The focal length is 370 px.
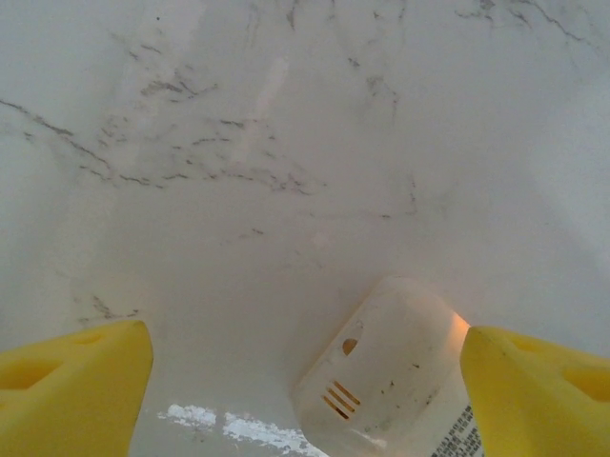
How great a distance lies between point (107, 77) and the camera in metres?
0.095

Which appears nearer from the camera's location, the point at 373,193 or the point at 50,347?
the point at 50,347

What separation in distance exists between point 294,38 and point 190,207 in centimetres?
5.6

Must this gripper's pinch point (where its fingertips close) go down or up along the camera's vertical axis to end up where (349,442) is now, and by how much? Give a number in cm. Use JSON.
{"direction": "down", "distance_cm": 2.9}

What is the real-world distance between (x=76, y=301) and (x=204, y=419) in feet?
0.159

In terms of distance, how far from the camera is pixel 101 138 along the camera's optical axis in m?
0.096

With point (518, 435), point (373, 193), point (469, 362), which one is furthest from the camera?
point (373, 193)

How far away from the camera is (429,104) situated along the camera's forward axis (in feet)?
0.383

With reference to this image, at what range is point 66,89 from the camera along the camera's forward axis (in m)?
0.093

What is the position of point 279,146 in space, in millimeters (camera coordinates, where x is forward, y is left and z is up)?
(107, 7, 23)

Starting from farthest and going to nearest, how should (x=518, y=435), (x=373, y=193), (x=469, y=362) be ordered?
(x=373, y=193), (x=469, y=362), (x=518, y=435)

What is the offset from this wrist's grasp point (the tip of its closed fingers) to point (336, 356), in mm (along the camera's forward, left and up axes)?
(13, -9, -8)

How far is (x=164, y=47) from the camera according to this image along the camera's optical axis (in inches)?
3.86

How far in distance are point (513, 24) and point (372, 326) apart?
108 millimetres

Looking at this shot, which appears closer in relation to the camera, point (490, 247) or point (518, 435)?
point (518, 435)

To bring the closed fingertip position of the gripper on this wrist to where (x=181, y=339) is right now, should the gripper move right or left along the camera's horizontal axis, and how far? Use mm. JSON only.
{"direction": "left", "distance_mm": 35}

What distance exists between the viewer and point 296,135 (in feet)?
0.353

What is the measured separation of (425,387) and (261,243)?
0.061 m

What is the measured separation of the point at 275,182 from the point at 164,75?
41 millimetres

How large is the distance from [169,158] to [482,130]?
0.322 feet

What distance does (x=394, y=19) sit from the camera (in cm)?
11.2

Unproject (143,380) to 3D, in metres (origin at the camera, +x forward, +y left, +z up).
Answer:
(0.093, 0.040, -0.038)

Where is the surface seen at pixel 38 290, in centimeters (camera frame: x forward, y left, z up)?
(9.5, 6.8, -1.6)

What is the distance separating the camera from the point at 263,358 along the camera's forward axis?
4.31 inches

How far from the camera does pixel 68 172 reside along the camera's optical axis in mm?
95

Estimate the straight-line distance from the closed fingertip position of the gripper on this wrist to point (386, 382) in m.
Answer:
0.026
